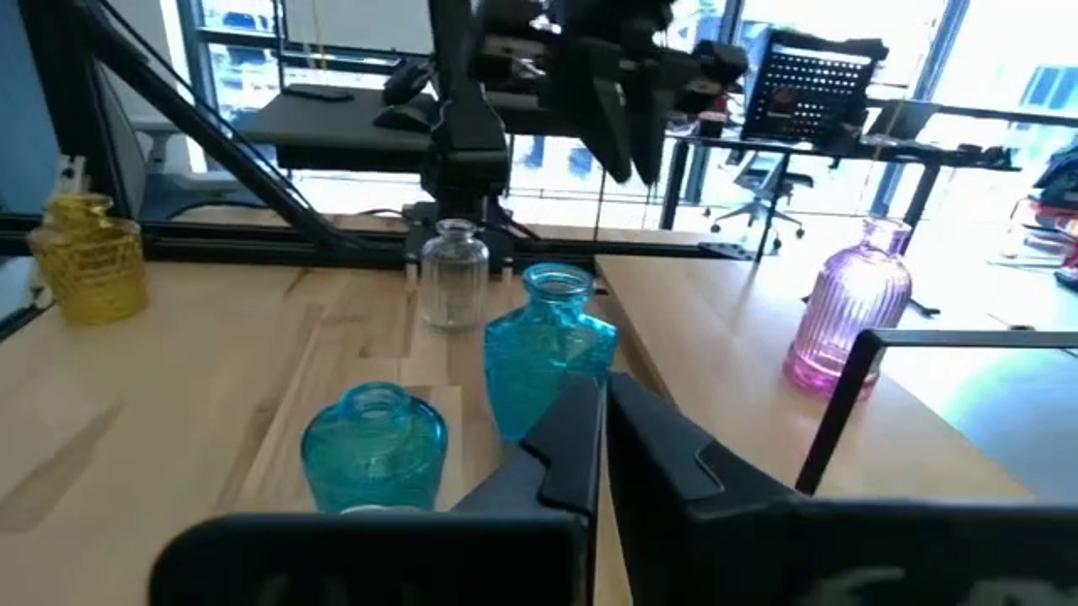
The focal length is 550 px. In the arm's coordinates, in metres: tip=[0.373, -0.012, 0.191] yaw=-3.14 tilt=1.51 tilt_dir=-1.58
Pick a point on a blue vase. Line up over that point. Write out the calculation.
Blue vase: pixel (376, 438)
Where the gripper would land: below the image
Offset right in the image ≈ -0.082 m
Offset up in the image ≈ 0.120 m
Image right, in the arm's axes = (cos(yaw), sin(yaw)) = (cos(-3.14), sin(-3.14)) = (-1.000, -0.002)
Image up, in the arm's axes = (-sin(yaw), cos(yaw)) = (0.002, -1.000)
Move = offset right × image right + offset up × image up = -0.082 × (-1.000, -0.002) + 0.120 × (0.002, -1.000) = (0.082, -0.120) m
Goal = tip + move = (0.373, -0.012) + (0.082, -0.120) = (0.455, -0.132) m
Length of the move = √(0.082² + (-0.120)²) = 0.145 m
Lined up already (within 0.02 m)? 0.145 ≥ 0.02, so no
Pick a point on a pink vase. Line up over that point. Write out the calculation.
Pink vase: pixel (859, 300)
Where the gripper would land: below the image
Offset right in the image ≈ 0.211 m
Offset up in the image ≈ 0.251 m
Image right, in the arm's axes = (cos(yaw), sin(yaw)) = (cos(-3.14), sin(-3.14)) = (-1.000, -0.002)
Image up, in the arm's axes = (-sin(yaw), cos(yaw)) = (0.002, -1.000)
Move = offset right × image right + offset up × image up = 0.211 × (-1.000, -0.002) + 0.251 × (0.002, -1.000) = (-0.210, -0.251) m
Goal = tip + move = (0.373, -0.012) + (-0.210, -0.251) = (0.163, -0.263) m
Length of the move = √((-0.210)² + (-0.251)²) = 0.327 m
Lined up already (within 0.02 m)? 0.327 ≥ 0.02, so no
